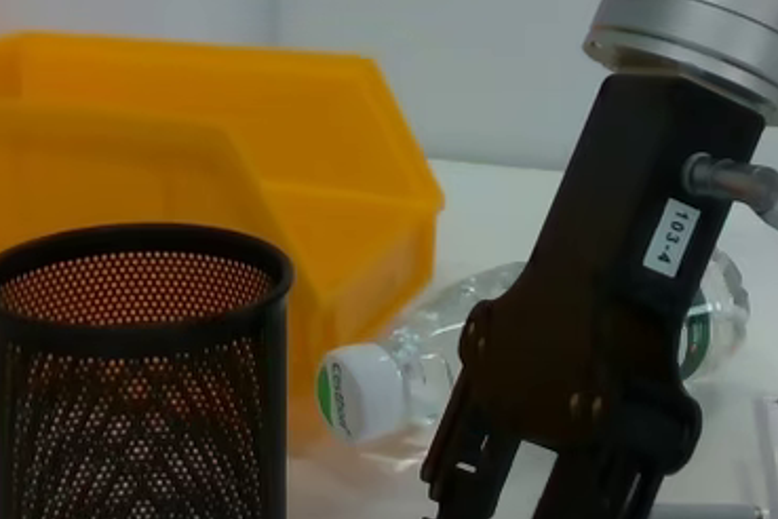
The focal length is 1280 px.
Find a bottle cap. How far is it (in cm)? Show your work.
Location: (363, 393)
Edge pixels: (349, 346), (373, 440)
Apparent span = √((373 - 349)² + (440 - 346)²) = 97 px
Real span ≈ 3.2 cm
Distance from the camera = focal length · real span / apparent span = 1280 · 3.2 / 97 = 42.2 cm
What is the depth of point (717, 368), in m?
0.504
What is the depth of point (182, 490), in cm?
32.0
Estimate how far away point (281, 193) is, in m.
0.571
